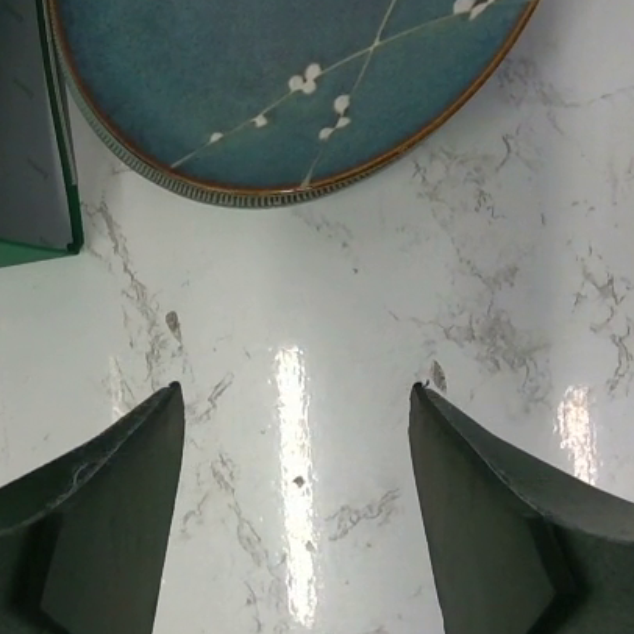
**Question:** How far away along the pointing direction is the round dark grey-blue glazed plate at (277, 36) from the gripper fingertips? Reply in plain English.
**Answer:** Looking down the gripper's axis, the fingertips are behind the round dark grey-blue glazed plate at (277, 36) by 175 millimetres.

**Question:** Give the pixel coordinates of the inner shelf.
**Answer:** I can't see the inner shelf here.

